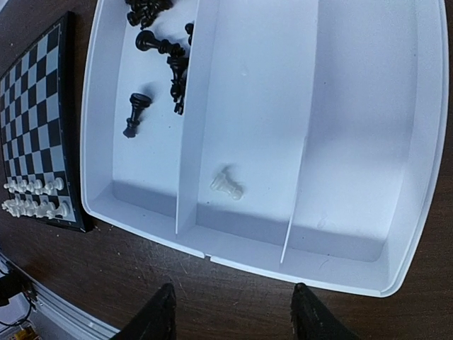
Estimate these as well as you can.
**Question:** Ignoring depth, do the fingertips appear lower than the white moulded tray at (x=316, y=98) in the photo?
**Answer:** yes

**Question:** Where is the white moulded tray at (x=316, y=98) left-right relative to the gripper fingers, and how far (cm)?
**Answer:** right 5.8

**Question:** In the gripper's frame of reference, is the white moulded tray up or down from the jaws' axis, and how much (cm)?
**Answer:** up 6.9

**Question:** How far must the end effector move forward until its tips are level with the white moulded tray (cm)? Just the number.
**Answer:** 9.9

